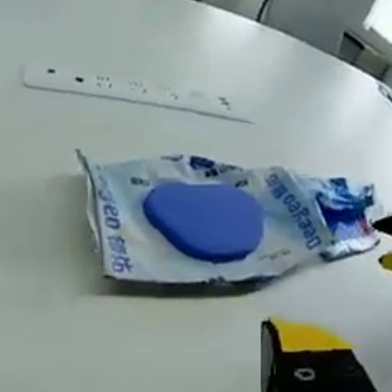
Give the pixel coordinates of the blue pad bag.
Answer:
[210,223]

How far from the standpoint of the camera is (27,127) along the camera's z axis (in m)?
0.272

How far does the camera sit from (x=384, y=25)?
7.273 ft

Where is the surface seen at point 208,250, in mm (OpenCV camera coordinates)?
(10, 39, 253)

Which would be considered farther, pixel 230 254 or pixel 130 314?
pixel 230 254

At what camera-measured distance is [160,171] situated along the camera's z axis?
0.950 feet

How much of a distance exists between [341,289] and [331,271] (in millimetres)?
21

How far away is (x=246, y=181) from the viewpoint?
33.6 centimetres

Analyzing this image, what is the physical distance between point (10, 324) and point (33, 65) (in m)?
0.292

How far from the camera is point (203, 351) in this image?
8.28 inches

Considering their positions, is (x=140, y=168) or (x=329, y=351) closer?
(x=329, y=351)

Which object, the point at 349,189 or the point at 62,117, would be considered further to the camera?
the point at 349,189

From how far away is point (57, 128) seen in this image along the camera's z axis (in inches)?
11.33

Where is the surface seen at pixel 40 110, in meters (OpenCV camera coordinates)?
(-0.141, -0.079, 0.293)

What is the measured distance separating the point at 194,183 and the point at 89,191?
99 millimetres

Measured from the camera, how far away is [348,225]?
380 millimetres

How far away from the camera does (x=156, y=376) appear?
18.5cm
